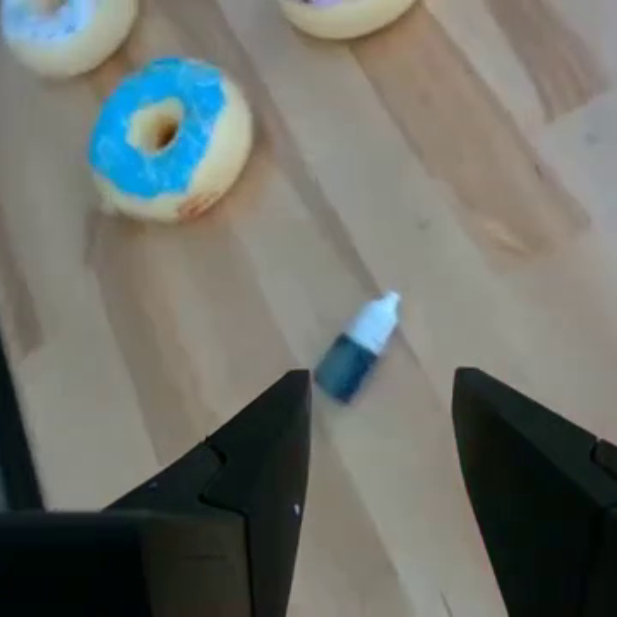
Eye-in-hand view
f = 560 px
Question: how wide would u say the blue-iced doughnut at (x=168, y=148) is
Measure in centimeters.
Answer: 7.7 cm

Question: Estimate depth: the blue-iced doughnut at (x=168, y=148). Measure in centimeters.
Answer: 25.7 cm

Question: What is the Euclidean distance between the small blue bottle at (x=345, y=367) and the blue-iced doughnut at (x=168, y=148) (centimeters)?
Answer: 13.2 cm

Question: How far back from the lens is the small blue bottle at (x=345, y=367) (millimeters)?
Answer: 220 mm

